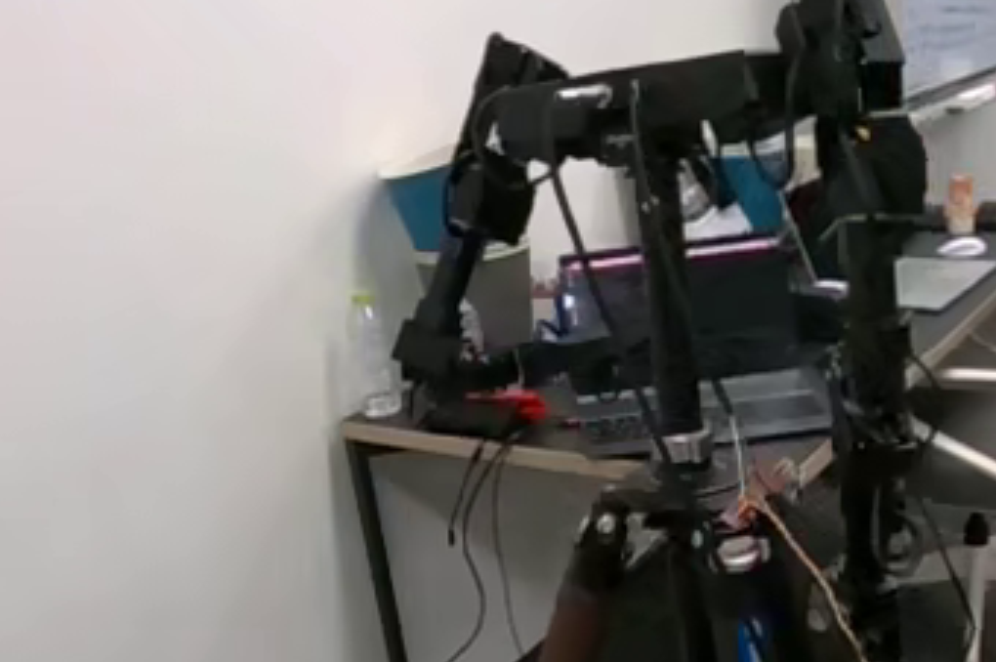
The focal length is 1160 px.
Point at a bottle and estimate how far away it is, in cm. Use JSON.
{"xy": [370, 341], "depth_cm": 190.6}
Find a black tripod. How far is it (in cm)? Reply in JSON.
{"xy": [748, 640], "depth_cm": 77.8}
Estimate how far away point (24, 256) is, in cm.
140.4
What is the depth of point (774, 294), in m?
1.82
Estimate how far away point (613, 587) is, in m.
0.85
